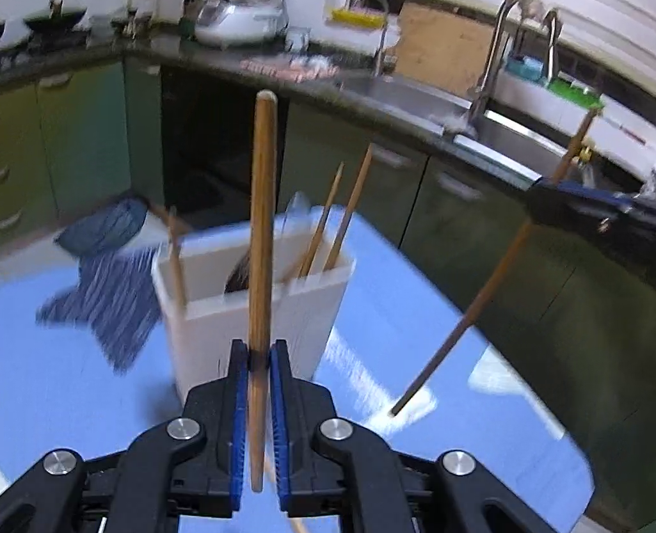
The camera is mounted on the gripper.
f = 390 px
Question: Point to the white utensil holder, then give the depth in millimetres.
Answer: 324,308, 304 mm

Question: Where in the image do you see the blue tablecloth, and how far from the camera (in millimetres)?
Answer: 36,382, 311 mm

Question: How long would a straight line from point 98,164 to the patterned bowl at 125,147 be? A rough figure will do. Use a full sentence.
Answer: There isn't a patterned bowl in this view.

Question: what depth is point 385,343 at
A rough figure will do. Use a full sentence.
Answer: In camera coordinates, point 385,343 has a depth of 455 mm.

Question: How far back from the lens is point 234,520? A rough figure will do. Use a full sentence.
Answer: Point 234,520 appears at a camera distance of 271 mm.

